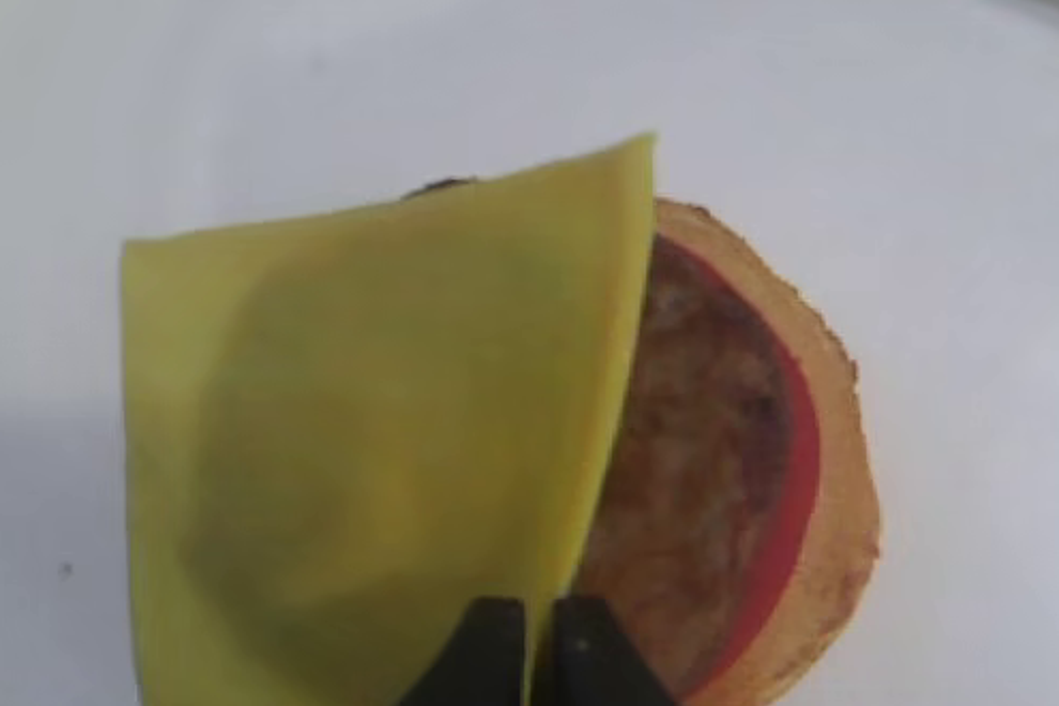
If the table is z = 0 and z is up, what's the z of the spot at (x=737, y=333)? 3.8cm.
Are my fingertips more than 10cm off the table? No.
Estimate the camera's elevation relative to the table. 19.0cm.
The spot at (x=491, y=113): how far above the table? 0.0cm.
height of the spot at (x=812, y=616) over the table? 1.9cm.
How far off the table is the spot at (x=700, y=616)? 4.0cm.
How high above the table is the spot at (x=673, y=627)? 4.0cm.
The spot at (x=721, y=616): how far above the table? 4.0cm.
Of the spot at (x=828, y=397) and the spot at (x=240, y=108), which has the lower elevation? The spot at (x=240, y=108).
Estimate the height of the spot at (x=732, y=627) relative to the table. 3.7cm.
